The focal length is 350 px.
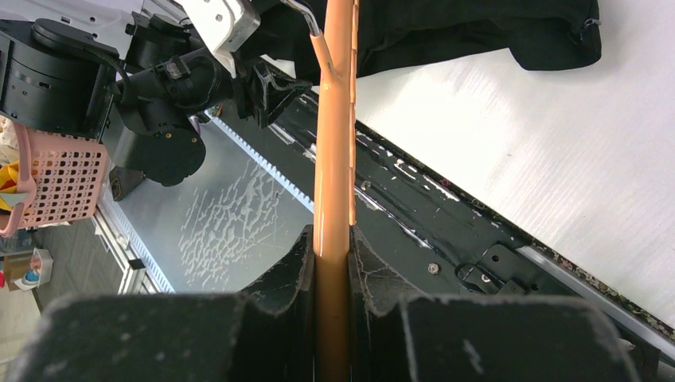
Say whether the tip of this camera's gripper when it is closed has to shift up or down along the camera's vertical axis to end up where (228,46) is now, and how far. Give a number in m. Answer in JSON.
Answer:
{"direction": "up", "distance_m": 0.137}

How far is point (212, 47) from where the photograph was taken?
0.915ft

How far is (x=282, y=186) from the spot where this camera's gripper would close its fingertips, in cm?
35.6

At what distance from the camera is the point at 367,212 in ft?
1.366

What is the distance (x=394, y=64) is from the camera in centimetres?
38.1

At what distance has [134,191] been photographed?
760mm

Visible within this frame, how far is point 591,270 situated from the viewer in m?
0.291

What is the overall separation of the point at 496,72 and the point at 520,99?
36 millimetres

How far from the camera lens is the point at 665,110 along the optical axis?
0.861ft

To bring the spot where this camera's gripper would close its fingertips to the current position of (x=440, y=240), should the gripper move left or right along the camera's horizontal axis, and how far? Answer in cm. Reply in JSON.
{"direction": "right", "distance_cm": 11.3}

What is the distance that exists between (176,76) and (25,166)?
2.103 ft

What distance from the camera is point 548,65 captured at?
0.284 meters

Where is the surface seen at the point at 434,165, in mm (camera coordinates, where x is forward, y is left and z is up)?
(370, -106, 29)

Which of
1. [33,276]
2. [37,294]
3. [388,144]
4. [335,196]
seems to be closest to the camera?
[335,196]

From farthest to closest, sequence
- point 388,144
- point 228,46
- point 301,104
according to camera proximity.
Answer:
point 301,104
point 388,144
point 228,46

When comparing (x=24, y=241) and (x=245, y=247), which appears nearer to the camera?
(x=245, y=247)

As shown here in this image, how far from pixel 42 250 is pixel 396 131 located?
467.2 cm

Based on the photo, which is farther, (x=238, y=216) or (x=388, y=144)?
(x=238, y=216)

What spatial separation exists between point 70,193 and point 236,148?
1.774 feet

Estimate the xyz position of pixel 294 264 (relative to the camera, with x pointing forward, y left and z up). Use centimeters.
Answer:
(9.7, 1.2, -2.0)

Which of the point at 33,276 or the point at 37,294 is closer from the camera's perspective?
the point at 33,276

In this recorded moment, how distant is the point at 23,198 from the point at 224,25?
0.758 metres

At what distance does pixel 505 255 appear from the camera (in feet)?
1.074

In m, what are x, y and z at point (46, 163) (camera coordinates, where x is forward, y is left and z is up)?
(0.734, 0.623, 0.062)

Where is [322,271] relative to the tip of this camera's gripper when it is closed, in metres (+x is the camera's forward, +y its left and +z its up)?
(-0.058, 0.002, -0.005)

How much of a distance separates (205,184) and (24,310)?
497.0 cm

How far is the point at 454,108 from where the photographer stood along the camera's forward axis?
35.5 cm
